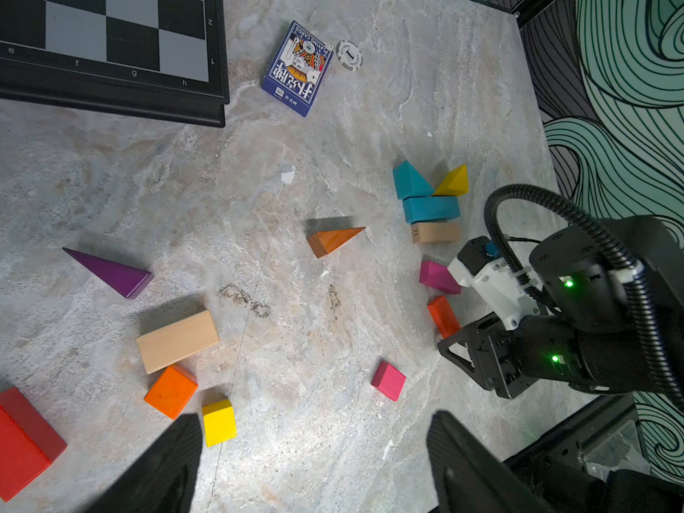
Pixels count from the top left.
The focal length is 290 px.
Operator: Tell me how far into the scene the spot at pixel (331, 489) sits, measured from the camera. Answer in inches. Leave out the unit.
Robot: 11.6
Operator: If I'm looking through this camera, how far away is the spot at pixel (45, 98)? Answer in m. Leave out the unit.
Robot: 0.219
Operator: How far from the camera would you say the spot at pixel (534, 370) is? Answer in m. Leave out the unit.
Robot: 0.300
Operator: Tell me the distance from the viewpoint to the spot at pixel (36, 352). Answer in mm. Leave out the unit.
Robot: 197
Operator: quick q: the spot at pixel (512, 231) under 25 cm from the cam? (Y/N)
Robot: N
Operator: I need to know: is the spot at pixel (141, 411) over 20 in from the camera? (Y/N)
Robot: N
